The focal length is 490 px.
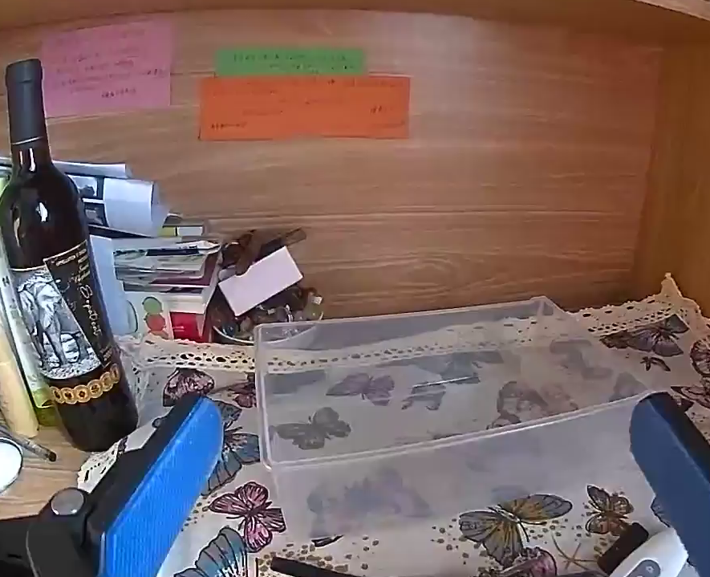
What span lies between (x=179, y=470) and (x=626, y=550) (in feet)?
0.914

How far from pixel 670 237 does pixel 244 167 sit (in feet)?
1.604

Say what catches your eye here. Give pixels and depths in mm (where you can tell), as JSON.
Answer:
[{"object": "clear bin", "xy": [427, 380]}, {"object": "wine bottle", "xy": [58, 284], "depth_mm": 291}]

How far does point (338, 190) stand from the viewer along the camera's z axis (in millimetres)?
492

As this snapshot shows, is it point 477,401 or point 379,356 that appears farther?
point 379,356

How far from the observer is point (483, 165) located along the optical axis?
19.75 inches

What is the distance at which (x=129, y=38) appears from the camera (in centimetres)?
39.5

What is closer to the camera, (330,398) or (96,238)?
(96,238)

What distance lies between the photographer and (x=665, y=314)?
0.493 metres

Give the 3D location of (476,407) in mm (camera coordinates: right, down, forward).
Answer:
(101, 101, 399)

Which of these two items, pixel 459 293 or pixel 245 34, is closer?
pixel 245 34

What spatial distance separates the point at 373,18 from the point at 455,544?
0.445m

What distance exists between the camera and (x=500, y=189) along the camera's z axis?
516 mm

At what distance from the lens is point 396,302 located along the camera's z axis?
0.550 metres

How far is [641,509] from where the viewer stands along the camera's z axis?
27.5 centimetres

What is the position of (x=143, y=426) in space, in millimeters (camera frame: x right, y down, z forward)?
(-171, 110, 359)

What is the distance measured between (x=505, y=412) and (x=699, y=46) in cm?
44.6

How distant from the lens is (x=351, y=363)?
0.459 metres
